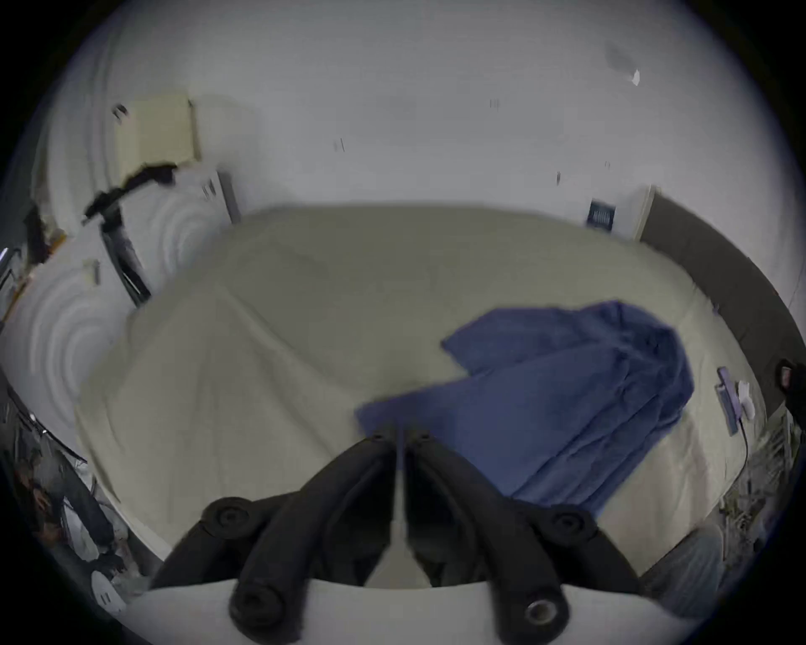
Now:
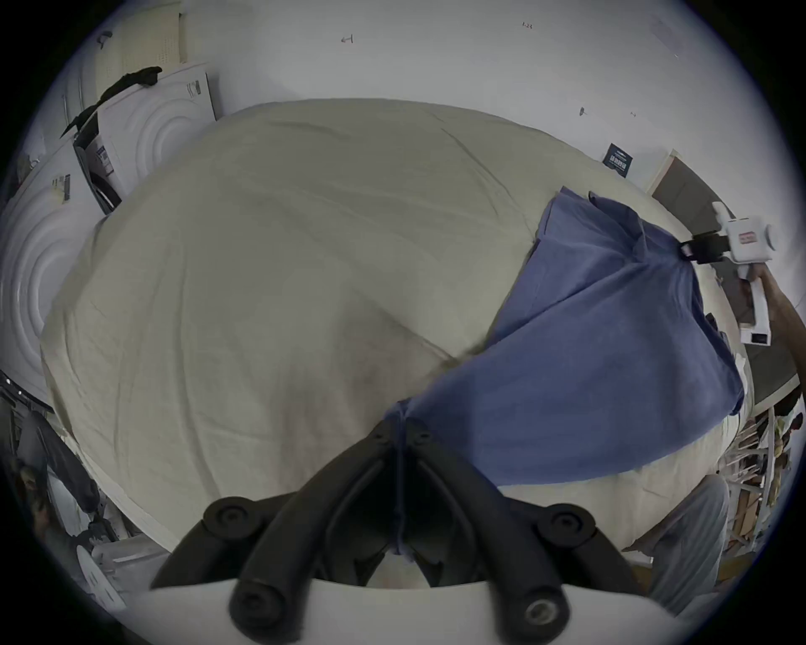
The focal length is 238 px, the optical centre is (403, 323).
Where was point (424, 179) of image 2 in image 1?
[395, 325]
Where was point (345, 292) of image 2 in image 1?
[333, 439]
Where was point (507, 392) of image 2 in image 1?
hidden
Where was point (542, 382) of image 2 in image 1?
hidden
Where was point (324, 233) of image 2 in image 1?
[318, 389]
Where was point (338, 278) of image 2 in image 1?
[329, 429]
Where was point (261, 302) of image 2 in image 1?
[279, 442]
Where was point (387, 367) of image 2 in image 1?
hidden
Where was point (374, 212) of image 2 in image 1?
[354, 368]
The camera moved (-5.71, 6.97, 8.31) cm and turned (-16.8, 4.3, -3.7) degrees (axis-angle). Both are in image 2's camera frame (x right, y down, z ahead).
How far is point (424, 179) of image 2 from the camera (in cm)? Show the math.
Same point in image 1: (395, 325)
Lens distortion: too large to triangulate
Estimated depth ≈ 24.4 cm
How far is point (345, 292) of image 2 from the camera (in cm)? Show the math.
Same point in image 1: (333, 439)
Lens distortion: too large to triangulate
Estimated depth ≈ 16.2 cm
